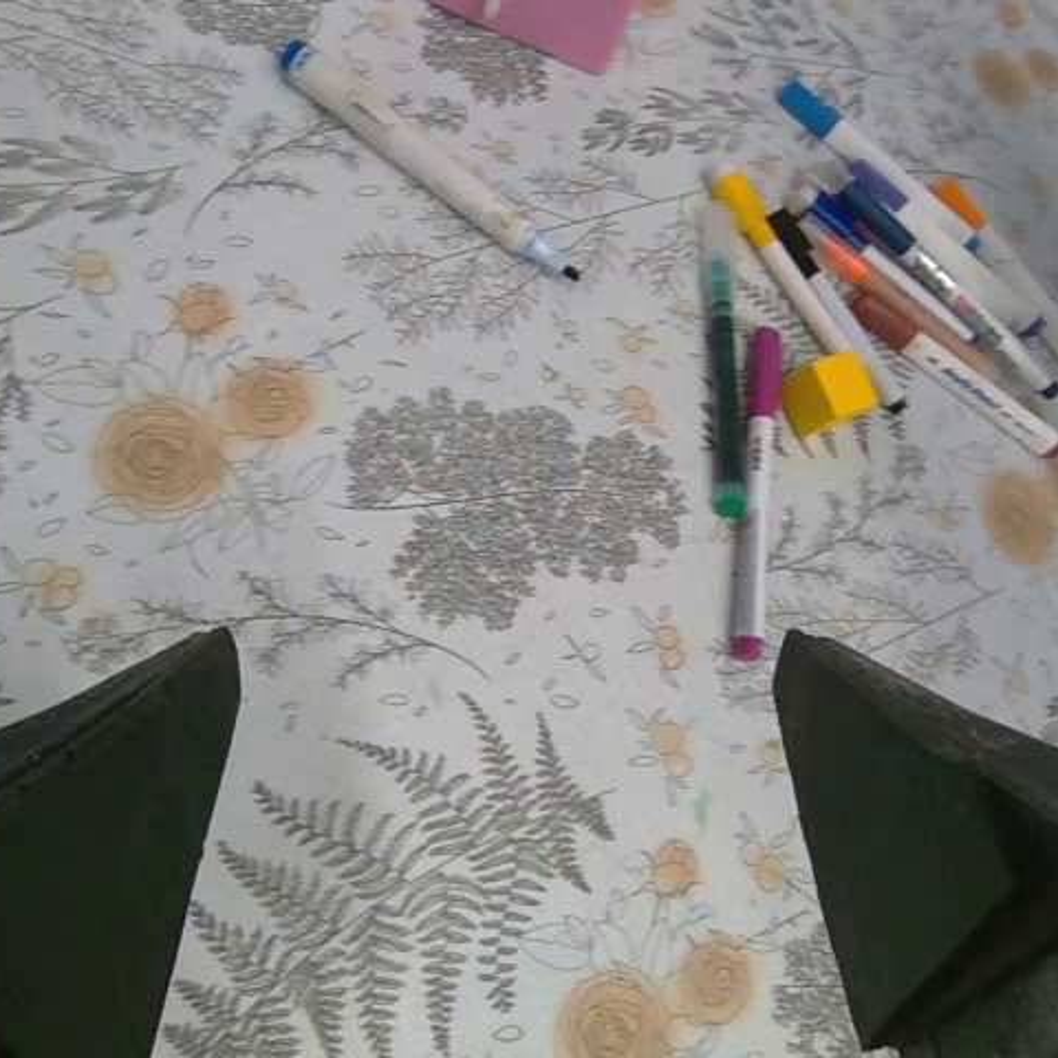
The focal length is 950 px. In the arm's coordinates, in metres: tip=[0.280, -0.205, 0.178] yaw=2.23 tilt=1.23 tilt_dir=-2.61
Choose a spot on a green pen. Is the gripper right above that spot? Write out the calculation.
Green pen: at (715, 219)
Spot straight below the gripper: (333, 764)
Gap right in the picture ≈ 0.148 m
Gap up in the picture ≈ 0.237 m
Picture right, in the arm's axes = (cos(yaw), sin(yaw)) = (cos(2.23), sin(2.23)) = (-0.612, 0.790)
Picture up, in the arm's axes = (-sin(yaw), cos(yaw)) = (-0.790, -0.612)
Move = gap right * picture right + gap up * picture up = 0.148 * (-0.612, 0.790) + 0.237 * (-0.790, -0.612) = (-0.278, -0.028) m
Goal = tip + move = (0.280, -0.205) + (-0.278, -0.028) = (0.002, -0.233) m
Distance to move = sqrt((-0.278)^2 + (-0.028)^2) = 0.279 m
Lined up (within 0.02 m)? 0.279 >= 0.02, so no
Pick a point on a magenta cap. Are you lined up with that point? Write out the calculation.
Magenta cap: at (768, 342)
Spot straight below the gripper: (333, 764)
Gap right in the picture ≈ 0.167 m
Gap up in the picture ≈ 0.177 m
Picture right, in the arm's axes = (cos(yaw), sin(yaw)) = (cos(2.23), sin(2.23)) = (-0.612, 0.790)
Picture up, in the arm's axes = (-sin(yaw), cos(yaw)) = (-0.790, -0.612)
Move = gap right * picture right + gap up * picture up = 0.167 * (-0.612, 0.790) + 0.177 * (-0.790, -0.612) = (-0.242, 0.024) m
Goal = tip + move = (0.280, -0.205) + (-0.242, 0.024) = (0.038, -0.181) m
Distance to move = sqrt((-0.242)^2 + 0.024^2) = 0.243 m
Lined up (within 0.02 m)? 0.243 >= 0.02, so no
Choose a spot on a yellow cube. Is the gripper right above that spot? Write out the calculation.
Yellow cube: at (832, 395)
Spot straight below the gripper: (333, 764)
Gap right in the picture ≈ 0.185 m
Gap up in the picture ≈ 0.149 m
Picture right, in the arm's axes = (cos(yaw), sin(yaw)) = (cos(2.23), sin(2.23)) = (-0.612, 0.790)
Picture up, in the arm's axes = (-sin(yaw), cos(yaw)) = (-0.790, -0.612)
Move = gap right * picture right + gap up * picture up = 0.185 * (-0.612, 0.790) + 0.149 * (-0.790, -0.612) = (-0.231, 0.055) m
Goal = tip + move = (0.280, -0.205) + (-0.231, 0.055) = (0.049, -0.150) m
Distance to move = sqrt((-0.231)^2 + 0.055^2) = 0.237 m
Lined up (within 0.02 m)? 0.237 >= 0.02, so no
